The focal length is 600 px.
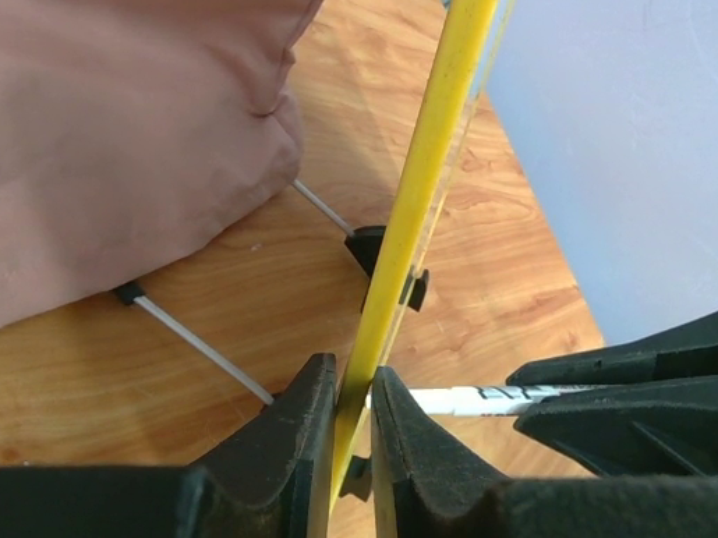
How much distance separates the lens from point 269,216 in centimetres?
37.9

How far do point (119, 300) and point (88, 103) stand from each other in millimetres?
88

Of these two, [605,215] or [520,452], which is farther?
[605,215]

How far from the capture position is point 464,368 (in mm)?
474

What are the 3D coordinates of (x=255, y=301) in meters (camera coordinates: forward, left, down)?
(0.339, 0.059, 0.019)

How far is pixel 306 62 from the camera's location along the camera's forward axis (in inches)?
19.55

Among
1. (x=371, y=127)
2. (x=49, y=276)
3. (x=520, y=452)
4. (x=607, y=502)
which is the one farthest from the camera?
(x=371, y=127)

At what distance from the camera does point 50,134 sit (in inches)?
9.81

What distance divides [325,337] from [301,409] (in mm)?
264

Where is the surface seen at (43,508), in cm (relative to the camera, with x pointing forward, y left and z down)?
(3.2, 1.7, 1.3)

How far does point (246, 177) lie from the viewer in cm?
34.7

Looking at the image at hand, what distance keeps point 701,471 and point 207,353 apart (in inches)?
8.52

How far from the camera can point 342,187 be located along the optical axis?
0.457 metres

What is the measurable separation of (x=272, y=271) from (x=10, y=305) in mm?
157

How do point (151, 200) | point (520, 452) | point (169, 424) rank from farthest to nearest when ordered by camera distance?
point (520, 452)
point (151, 200)
point (169, 424)

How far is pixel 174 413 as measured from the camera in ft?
0.889

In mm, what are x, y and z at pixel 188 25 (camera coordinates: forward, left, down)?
(298, 83, -119)

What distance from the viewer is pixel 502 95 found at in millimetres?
859

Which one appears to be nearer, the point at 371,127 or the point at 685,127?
the point at 371,127

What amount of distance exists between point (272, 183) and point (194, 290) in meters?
0.094

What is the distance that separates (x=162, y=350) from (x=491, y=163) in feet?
1.711

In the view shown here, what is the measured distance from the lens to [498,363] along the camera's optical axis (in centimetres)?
51.8

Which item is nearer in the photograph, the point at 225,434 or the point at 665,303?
the point at 225,434
